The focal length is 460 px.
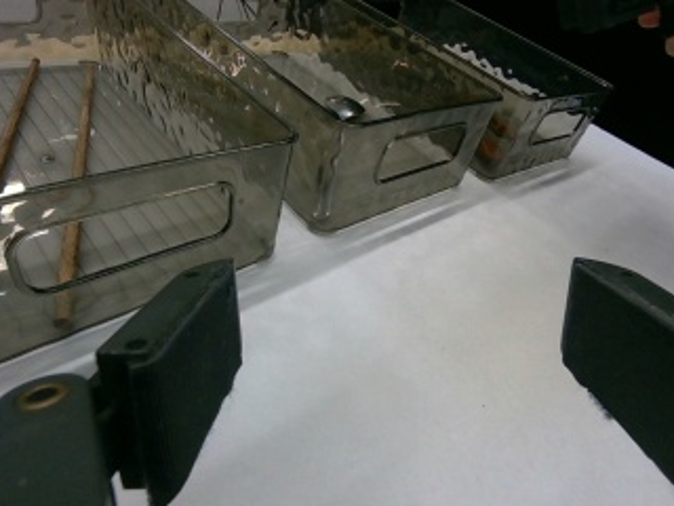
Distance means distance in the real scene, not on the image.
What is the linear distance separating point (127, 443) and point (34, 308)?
139mm

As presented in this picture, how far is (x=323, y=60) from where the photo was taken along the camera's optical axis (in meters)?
0.476

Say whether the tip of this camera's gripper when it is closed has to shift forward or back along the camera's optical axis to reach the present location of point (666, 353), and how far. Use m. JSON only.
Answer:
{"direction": "back", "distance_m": 0.041}

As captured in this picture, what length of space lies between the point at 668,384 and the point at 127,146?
1.039 feet

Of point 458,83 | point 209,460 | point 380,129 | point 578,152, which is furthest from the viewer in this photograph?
point 578,152

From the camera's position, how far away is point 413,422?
8.02 inches

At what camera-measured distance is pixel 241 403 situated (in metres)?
0.195

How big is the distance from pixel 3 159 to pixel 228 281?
0.812 feet

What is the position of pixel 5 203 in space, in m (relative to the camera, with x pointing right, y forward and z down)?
(-0.102, 0.147, -0.015)

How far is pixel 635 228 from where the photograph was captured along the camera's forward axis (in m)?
0.379

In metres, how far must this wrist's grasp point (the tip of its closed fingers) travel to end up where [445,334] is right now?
0.145

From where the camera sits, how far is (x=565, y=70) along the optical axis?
0.442 meters

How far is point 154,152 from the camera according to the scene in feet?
1.011

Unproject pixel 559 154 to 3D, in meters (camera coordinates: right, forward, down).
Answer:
(0.220, 0.437, -0.097)

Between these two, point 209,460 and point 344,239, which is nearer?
point 209,460

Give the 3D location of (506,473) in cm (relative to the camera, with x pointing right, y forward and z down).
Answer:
(7.4, 19.4, 9.6)

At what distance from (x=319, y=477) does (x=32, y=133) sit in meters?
0.270

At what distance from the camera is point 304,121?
0.253 m

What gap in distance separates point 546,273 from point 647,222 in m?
0.167

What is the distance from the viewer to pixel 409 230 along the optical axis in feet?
1.013

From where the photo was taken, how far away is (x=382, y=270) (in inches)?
10.78

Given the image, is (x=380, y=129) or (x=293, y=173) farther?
(x=293, y=173)

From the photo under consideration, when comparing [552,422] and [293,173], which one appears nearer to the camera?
[552,422]

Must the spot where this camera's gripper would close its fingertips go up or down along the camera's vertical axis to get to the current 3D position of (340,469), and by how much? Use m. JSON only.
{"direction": "down", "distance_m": 0.079}

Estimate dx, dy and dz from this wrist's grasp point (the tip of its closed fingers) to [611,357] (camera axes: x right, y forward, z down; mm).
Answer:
(35, -30, 12)

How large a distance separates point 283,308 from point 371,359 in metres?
0.052

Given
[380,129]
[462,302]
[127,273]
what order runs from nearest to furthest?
[127,273], [380,129], [462,302]
